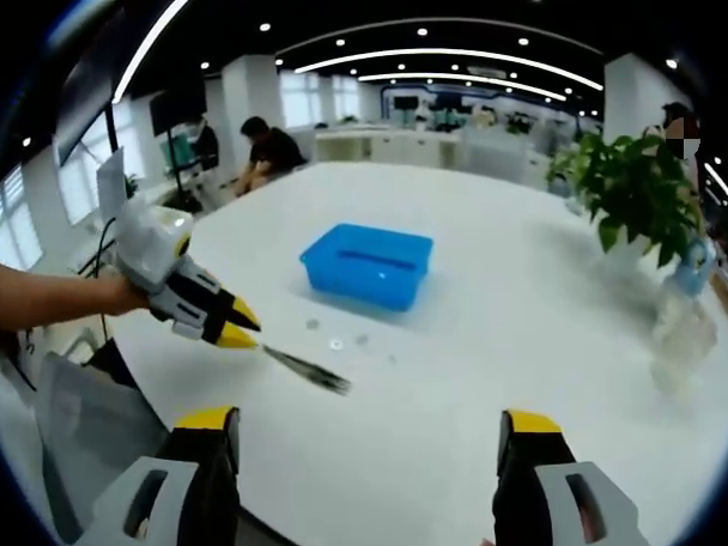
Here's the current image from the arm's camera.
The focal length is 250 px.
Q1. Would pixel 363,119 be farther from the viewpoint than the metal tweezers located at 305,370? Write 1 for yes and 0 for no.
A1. 1

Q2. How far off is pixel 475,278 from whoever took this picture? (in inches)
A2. 15.1 inches.

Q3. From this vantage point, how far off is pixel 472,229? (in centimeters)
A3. 52.2 centimeters.

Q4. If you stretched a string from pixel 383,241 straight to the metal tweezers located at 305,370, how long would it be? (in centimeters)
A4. 24.3 centimeters.

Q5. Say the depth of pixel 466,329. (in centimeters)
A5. 30.0 centimeters.

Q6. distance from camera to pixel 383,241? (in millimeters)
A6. 417 millimeters.

